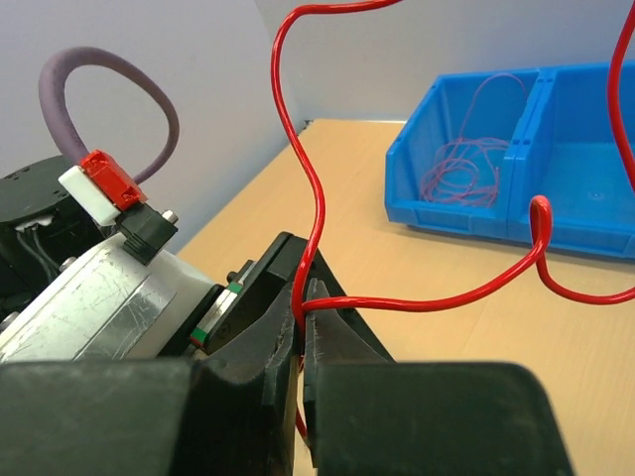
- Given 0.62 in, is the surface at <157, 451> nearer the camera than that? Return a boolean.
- false
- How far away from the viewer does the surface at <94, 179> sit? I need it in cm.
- Seen from the camera, the surface at <94, 179> lies at a depth of 13.6 cm.
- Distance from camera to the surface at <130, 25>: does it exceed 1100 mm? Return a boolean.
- false
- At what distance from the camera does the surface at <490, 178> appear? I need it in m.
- Relative to the camera, the surface at <490, 178> sits at a depth of 0.555 m.
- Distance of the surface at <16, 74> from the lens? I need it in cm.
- The camera is separated from the surface at <16, 74> by 52.0 cm.
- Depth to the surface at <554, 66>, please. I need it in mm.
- The depth of the surface at <554, 66> is 507 mm.
